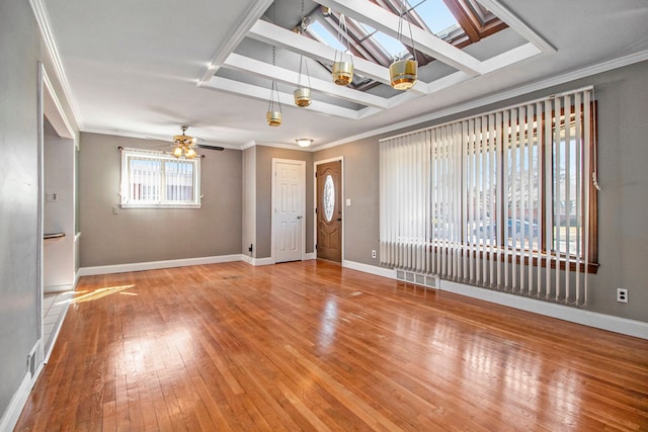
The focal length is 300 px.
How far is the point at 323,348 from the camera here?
267 cm

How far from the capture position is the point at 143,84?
358cm

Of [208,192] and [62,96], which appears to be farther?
[208,192]

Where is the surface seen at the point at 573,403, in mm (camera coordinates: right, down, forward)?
(1588, 1192, 1929)

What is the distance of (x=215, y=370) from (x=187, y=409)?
0.45 m

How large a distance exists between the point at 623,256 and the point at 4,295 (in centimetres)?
485

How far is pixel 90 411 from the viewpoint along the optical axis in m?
1.85

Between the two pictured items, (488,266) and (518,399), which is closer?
(518,399)

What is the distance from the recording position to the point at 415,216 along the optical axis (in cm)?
489

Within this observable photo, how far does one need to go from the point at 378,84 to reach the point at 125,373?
4.35 m

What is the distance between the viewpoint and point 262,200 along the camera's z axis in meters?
6.68

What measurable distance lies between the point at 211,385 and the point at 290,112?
374 cm

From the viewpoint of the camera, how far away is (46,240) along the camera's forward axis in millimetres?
3977

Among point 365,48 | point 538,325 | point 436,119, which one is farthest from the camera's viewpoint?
point 436,119

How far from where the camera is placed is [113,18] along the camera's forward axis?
7.80 ft

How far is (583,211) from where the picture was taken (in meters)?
3.19

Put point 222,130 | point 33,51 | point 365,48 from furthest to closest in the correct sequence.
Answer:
point 222,130, point 365,48, point 33,51

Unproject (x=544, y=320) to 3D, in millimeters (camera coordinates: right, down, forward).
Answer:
(2418, 1145, 3328)

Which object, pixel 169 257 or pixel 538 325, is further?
pixel 169 257

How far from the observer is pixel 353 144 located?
6.24 m

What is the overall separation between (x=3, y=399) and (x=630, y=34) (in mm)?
5122

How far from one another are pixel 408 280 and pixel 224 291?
9.61ft

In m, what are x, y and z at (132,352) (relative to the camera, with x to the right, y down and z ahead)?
(-1.66, 1.18, 2.62)
